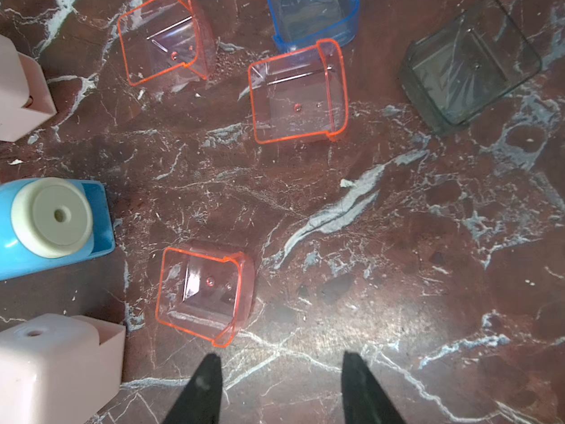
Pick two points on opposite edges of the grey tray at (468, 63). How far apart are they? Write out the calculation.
True size ≈ 5.6 cm
Edge pixels: (441, 27), (492, 103)
Size in the image = √((492 − 441)² + (103 − 27)²) = 92 px
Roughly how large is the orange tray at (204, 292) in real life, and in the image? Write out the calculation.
True size ≈ 6.2 cm
Edge pixels: (200, 337), (209, 254)
Size in the image = √((209 − 200)² + (337 − 254)²) = 83 px
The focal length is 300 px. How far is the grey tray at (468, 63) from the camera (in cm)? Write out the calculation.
Distance = focal length × true size / size in the image = 300 × 5.6 / 92 = 18.3 cm
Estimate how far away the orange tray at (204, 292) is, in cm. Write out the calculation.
Distance = focal length × true size / size in the image = 300 × 6.2 / 83 = 22.4 cm
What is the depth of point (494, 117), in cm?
19.3
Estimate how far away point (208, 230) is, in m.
0.24
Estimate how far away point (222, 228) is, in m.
0.24
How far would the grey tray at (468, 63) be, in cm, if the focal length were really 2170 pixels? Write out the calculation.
Distance = focal length × true size / size in the image = 2170 × 5.6 / 92 = 132.1 cm
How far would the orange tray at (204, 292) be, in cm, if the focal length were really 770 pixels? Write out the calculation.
Distance = focal length × true size / size in the image = 770 × 6.2 / 83 = 57.5 cm
